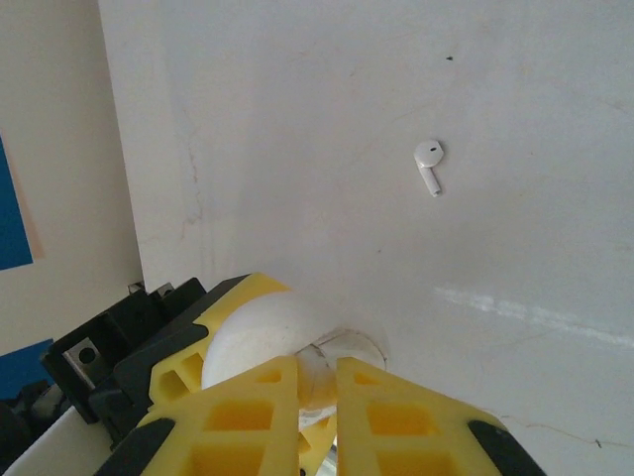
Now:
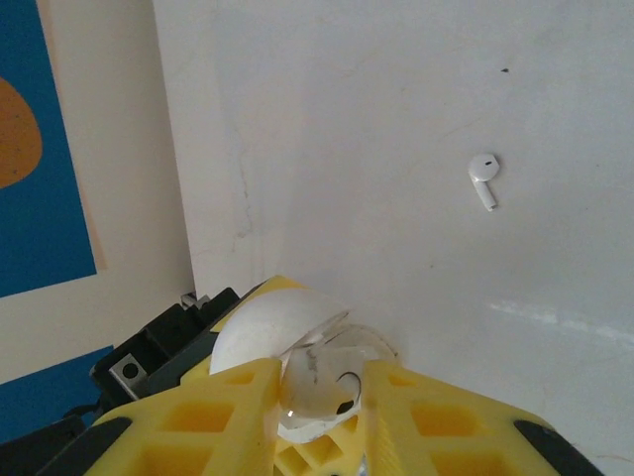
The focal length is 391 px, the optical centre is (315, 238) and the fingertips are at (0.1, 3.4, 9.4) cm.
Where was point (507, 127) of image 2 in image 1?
[451, 114]
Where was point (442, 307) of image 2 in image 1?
[389, 291]
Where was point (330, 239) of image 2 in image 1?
[281, 225]
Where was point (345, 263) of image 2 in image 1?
[296, 249]
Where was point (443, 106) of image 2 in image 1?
[391, 92]
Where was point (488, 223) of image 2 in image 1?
[433, 209]
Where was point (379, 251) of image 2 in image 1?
[330, 237]
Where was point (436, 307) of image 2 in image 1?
[384, 291]
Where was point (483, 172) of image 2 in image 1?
[428, 158]
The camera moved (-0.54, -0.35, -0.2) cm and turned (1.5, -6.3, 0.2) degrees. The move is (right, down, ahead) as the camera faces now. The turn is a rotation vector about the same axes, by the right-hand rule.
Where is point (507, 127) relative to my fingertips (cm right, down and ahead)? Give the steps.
In image 1: (451, 114)
Lens distortion: small
Corrected for the turn = (451, 114) rotated by (-1.5, 6.3, -0.2) degrees = (500, 119)
Shift in y = 119 − 127 = -8 px, too small to triangulate
Depth by eye ≈ 21.4 cm
Right of the camera ≈ 10.7 cm
Down from the camera ≈ -6.1 cm
From the fingertips = (right, down, depth) − fingertips = (10.7, -6.1, 21.4) − (0.1, 3.4, 9.4) = (10.6, -9.5, 12.0) cm
Would the fingertips close on that exact spot? no
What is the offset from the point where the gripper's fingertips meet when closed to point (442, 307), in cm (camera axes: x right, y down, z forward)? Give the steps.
In image 1: (389, 291)
Lens distortion: small
Corrected for the turn = (389, 291) rotated by (-1.5, 6.3, -0.2) degrees = (435, 303)
Shift in x = 435 − 442 = -7 px, too small to triangulate
Depth by eye ≈ 27.4 cm
Right of the camera = (x − centre x) × depth ÷ focal length = (442 − 315) × 27.4 ÷ 391 = 8.9 cm
Down from the camera = (y − centre y) × depth ÷ focal length = (307 − 238) × 27.4 ÷ 391 = 4.8 cm
From the fingertips = (right, down, depth) − fingertips = (8.9, 4.8, 27.4) − (0.1, 3.4, 9.4) = (8.8, 1.4, 18.0) cm
Would the fingertips close on that exact spot? no
